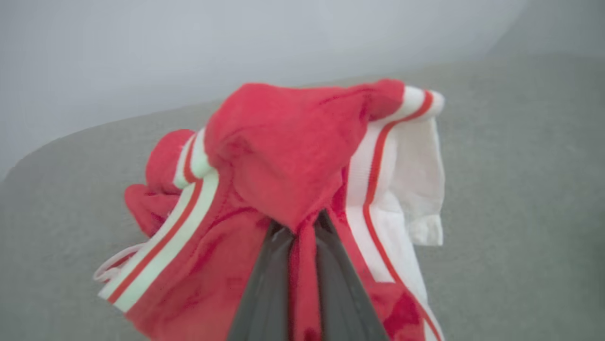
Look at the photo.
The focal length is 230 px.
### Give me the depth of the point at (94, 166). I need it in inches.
About 11.1 in

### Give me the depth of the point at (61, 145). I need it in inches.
About 11.9 in

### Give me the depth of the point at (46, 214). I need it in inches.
About 9.8 in

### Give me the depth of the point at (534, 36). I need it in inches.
About 19.4 in

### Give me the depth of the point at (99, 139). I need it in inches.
About 12.1 in

